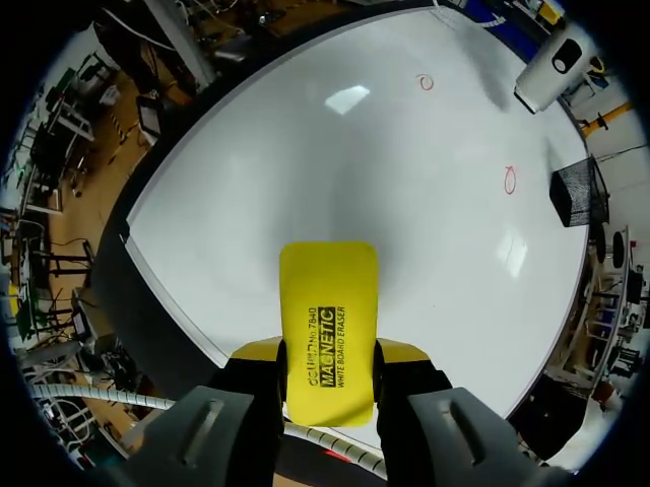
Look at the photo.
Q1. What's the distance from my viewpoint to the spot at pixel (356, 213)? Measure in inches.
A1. 6.8 inches, roughly.

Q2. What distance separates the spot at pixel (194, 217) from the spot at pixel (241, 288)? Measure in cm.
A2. About 8.1 centimeters.

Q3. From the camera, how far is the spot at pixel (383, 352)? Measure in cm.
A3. It's roughly 8.2 centimeters from the lens.

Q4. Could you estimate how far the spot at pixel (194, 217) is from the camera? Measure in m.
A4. 0.170 meters.

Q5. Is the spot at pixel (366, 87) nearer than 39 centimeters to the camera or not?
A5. yes

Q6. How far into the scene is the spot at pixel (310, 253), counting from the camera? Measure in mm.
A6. I'd say 96 millimeters.

